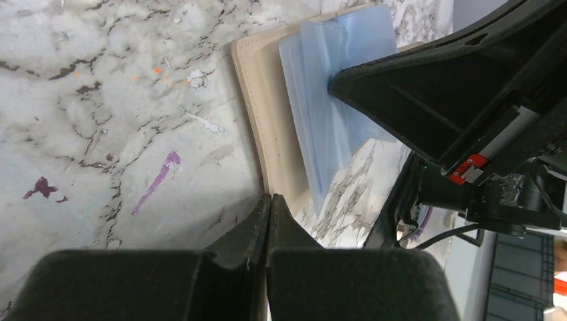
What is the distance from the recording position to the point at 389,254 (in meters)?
0.034

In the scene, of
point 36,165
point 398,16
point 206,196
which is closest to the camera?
point 36,165

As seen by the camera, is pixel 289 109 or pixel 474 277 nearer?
pixel 289 109

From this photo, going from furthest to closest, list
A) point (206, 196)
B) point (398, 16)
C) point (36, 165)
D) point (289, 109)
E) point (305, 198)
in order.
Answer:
point (398, 16), point (305, 198), point (289, 109), point (206, 196), point (36, 165)

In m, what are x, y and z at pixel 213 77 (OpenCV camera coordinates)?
(-0.030, -0.036, 0.120)

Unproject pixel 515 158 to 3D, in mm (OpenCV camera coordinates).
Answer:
(109, -3, 136)

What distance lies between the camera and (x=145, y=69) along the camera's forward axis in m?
0.097

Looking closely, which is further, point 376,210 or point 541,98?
point 376,210

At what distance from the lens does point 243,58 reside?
12.7cm

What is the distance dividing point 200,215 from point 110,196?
0.124 feet

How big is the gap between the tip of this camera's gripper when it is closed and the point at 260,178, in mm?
13

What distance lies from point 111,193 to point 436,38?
1.531 feet

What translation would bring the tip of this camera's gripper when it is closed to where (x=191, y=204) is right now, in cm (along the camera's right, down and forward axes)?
(-3.2, -0.2, -3.0)

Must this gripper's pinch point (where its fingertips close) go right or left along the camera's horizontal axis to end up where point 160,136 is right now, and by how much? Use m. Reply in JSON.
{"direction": "left", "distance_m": 0.038}

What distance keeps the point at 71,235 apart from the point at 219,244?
0.149 ft

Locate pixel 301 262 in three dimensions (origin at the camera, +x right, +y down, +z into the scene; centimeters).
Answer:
(0.2, 1.1, 3.3)

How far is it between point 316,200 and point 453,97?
0.094 m

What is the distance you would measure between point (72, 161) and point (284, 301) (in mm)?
84

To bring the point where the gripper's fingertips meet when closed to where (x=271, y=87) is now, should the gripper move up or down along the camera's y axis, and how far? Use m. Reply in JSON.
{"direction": "up", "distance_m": 0.057}

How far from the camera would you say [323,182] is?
18.7 centimetres

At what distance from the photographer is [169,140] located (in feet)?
0.353

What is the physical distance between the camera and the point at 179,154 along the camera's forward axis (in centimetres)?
11.2

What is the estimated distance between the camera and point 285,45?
14.5 cm

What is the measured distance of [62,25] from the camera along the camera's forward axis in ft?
0.256

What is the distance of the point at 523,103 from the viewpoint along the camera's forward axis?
12.5 cm

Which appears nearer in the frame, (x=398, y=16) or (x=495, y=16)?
(x=495, y=16)

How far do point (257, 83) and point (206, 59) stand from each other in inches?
1.08
